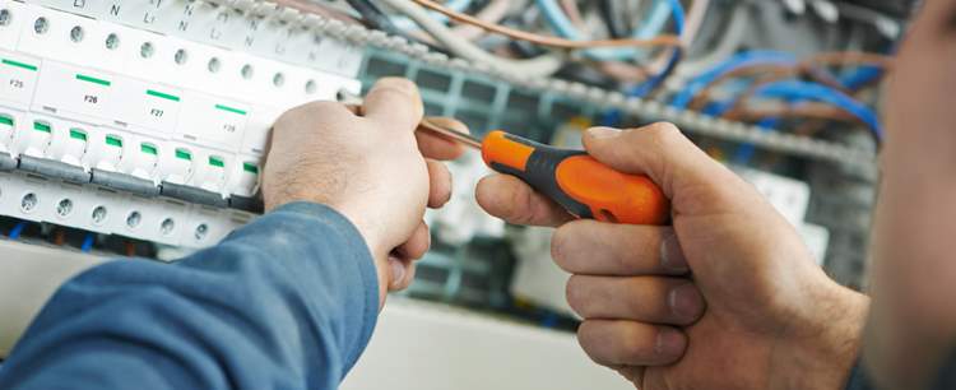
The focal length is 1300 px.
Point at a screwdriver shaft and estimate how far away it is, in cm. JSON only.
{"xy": [450, 134], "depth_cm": 58.7}
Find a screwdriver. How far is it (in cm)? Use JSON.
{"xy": [569, 177], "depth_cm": 54.5}
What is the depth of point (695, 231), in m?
0.539
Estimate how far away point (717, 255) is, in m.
0.540
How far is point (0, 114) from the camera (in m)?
0.550
